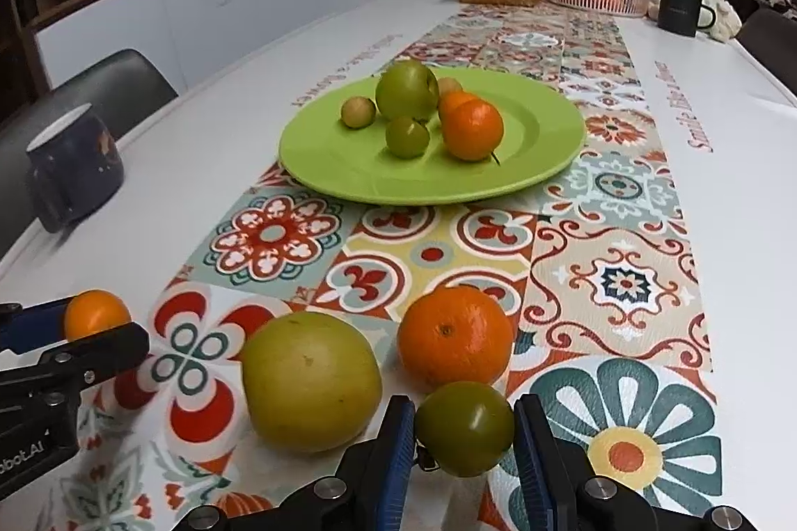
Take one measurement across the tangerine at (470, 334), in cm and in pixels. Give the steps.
Real span ≈ 4.1 cm
Endpoints: (396, 338), (512, 332)
Span in the image = √((512 − 396)² + (338 − 332)²) = 116 px
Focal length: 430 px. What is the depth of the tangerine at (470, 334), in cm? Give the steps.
Depth = focal length × real span / span in the image = 430 × 4.1 / 116 = 15.2 cm
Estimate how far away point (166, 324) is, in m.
0.19
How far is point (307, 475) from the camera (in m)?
0.14
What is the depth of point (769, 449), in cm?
14.0
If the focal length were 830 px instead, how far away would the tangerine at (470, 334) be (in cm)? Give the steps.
Depth = focal length × real span / span in the image = 830 × 4.1 / 116 = 29.3 cm
